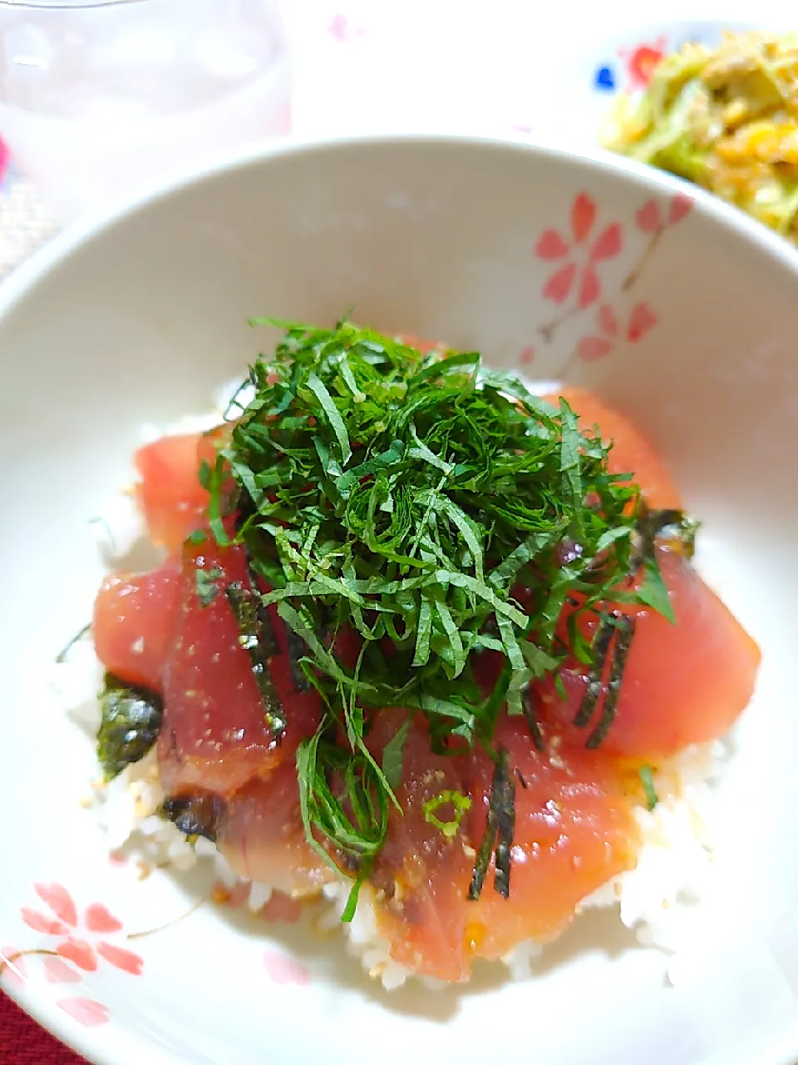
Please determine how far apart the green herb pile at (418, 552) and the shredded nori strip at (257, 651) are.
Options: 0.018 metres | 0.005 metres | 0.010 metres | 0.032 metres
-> 0.032 metres
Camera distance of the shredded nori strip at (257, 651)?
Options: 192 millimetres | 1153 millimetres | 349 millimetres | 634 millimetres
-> 192 millimetres
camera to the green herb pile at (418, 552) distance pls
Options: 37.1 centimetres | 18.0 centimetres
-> 18.0 centimetres
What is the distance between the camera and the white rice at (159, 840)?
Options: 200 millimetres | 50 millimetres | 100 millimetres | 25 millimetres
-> 200 millimetres
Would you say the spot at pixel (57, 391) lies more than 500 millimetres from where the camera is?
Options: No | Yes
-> No
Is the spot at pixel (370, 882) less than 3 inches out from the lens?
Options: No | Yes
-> No
